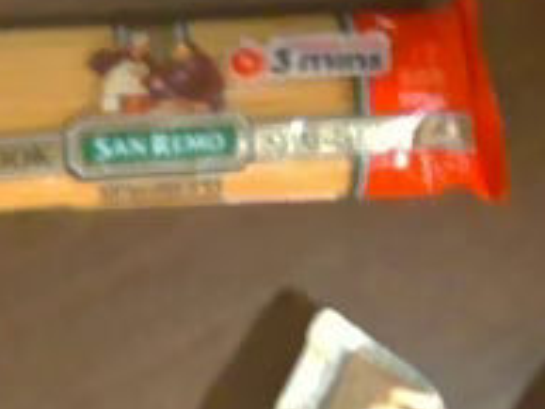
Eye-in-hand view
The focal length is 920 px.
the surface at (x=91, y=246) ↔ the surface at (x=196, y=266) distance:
0.049 m.
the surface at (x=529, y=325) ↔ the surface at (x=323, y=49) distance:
0.165 m.
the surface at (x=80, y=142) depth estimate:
0.395 m.
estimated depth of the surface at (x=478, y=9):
0.472 m.
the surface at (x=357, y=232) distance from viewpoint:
0.443 m.
